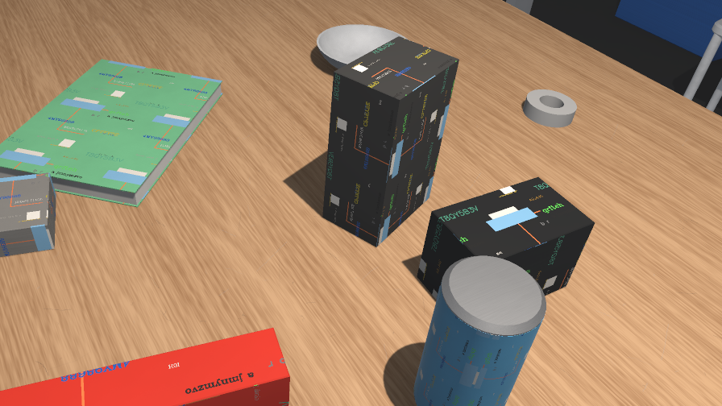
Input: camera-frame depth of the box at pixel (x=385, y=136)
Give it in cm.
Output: 50.0 cm.
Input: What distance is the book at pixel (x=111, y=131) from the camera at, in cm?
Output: 64.6 cm.
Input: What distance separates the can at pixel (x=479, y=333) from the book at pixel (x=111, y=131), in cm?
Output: 46.8 cm.
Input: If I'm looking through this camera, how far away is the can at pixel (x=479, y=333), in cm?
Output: 35.9 cm.
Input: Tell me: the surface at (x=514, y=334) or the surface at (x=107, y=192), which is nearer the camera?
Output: The surface at (x=514, y=334).
